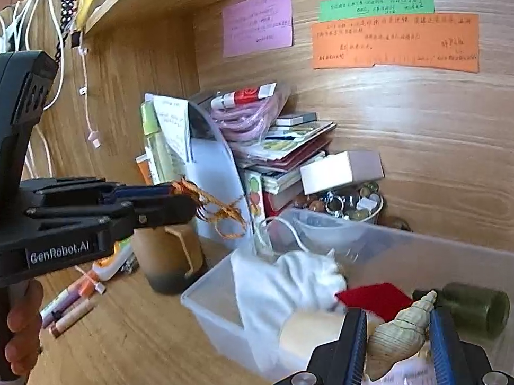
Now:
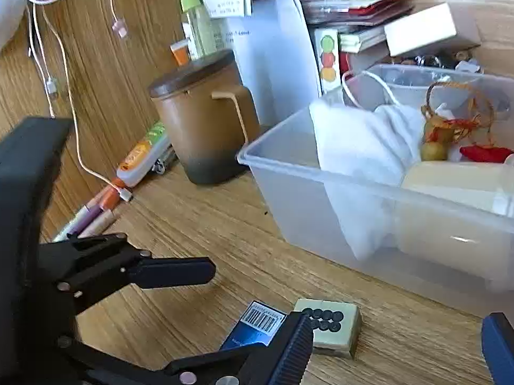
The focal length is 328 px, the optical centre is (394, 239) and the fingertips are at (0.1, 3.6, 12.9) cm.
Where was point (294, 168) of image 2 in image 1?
[216, 317]
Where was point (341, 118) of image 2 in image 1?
[251, 270]
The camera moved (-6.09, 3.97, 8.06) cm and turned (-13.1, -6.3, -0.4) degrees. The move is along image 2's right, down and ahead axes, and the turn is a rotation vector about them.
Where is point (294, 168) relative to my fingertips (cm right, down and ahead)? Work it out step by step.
Match in image 1: (216, 317)
Lens distortion: too large to triangulate
Depth by eye ~ 15.0 cm
Right of the camera ~ -4.8 cm
Down from the camera ~ -3.4 cm
From the fingertips = (right, down, depth) - fingertips = (-4.8, -3.4, 15.0) - (0.1, 3.6, 12.9) = (-4.9, -7.0, 2.1) cm
Between the fingers? no
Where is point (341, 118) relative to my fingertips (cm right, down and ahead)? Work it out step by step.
Match in image 1: (251, 270)
Lens distortion: too large to triangulate
Depth by eye ~ 19.3 cm
Right of the camera ~ -3.3 cm
Down from the camera ~ -7.5 cm
From the fingertips = (right, down, depth) - fingertips = (-3.3, -7.5, 19.3) - (0.1, 3.6, 12.9) = (-3.4, -11.1, 6.4) cm
Between the fingers? no
